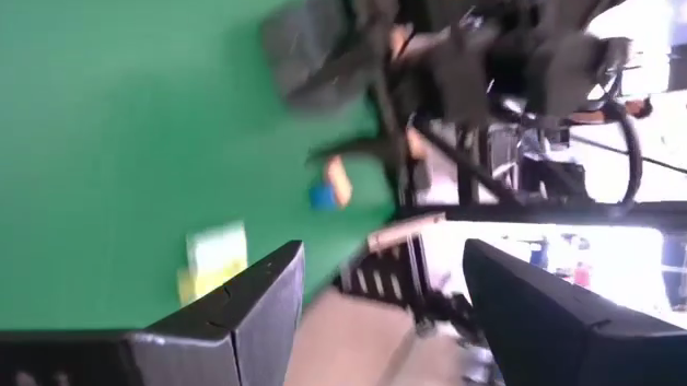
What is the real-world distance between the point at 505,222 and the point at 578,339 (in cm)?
58.1

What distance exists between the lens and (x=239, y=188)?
406mm

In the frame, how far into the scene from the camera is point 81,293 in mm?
280

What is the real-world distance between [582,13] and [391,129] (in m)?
0.231

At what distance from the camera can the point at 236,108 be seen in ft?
1.324

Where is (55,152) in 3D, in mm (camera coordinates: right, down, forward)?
(-216, -30, 266)

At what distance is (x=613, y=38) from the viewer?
0.261 m

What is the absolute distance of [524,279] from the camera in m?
0.074

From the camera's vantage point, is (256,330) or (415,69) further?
(415,69)

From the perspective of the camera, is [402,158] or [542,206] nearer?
[402,158]

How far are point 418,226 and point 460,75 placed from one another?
440mm

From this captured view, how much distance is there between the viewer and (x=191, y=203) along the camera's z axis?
35.8 centimetres

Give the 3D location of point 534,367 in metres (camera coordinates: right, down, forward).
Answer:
(0.038, 0.035, 0.069)

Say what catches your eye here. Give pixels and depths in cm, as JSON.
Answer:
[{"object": "orange block", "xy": [339, 184], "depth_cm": 55.1}]

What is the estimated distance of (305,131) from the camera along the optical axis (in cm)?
50.0

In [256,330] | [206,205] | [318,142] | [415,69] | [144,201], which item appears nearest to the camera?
[256,330]

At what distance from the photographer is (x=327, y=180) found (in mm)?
531
